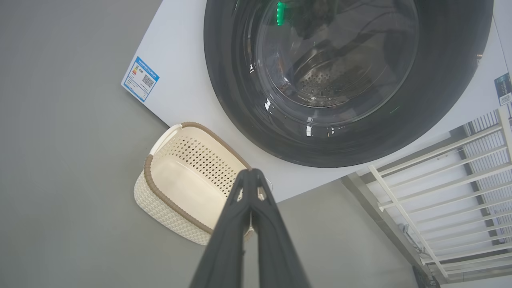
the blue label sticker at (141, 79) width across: 6.5 cm
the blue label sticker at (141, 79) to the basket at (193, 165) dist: 25.5 cm
